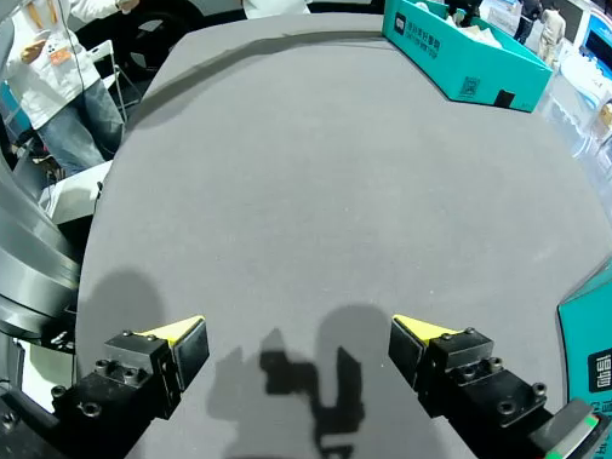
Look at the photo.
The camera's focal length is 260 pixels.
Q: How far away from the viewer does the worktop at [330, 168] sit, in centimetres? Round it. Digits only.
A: 31
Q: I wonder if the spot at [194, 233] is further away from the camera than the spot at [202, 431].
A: yes
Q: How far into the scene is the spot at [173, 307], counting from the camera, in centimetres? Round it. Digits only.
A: 23
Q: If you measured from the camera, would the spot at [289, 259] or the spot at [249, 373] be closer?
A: spot at [249, 373]
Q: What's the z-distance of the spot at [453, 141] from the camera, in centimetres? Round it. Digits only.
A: 34
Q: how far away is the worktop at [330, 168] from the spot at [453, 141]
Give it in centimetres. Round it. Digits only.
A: 21
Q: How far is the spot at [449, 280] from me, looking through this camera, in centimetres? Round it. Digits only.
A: 24
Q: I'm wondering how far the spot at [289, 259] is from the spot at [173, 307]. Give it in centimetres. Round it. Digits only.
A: 13
